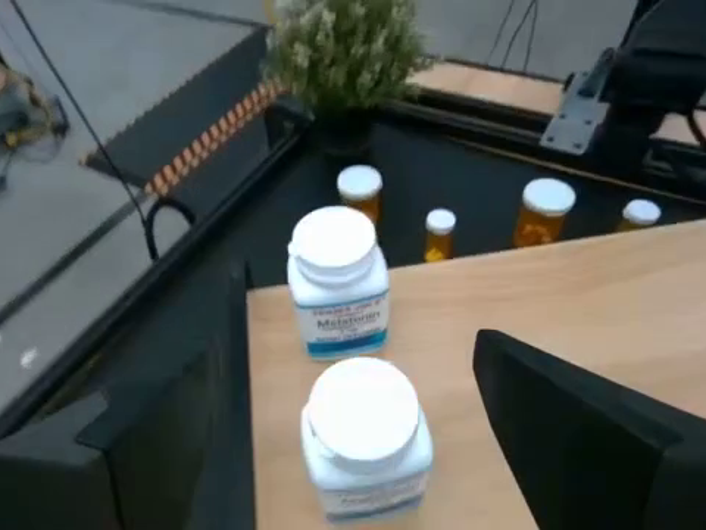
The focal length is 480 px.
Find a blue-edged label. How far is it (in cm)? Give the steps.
Pixel: (344, 329)
Edge pixels: (301, 333), (387, 320)
Apparent size = √((387 - 301)² + (333 - 320)²) = 87 px
Physical size ≈ 4.6 cm
Depth = focal length · physical size / apparent size = 480 · 4.6 / 87 = 25.4 cm
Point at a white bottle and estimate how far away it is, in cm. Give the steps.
Pixel: (337, 270)
Edge pixels: (291, 291), (386, 270)
Apparent size = √((386 - 291)² + (291 - 270)²) = 97 px
Physical size ≈ 4.7 cm
Depth = focal length · physical size / apparent size = 480 · 4.7 / 97 = 23.3 cm
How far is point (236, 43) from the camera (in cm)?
271.0
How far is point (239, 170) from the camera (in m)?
1.860
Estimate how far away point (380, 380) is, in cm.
17.2
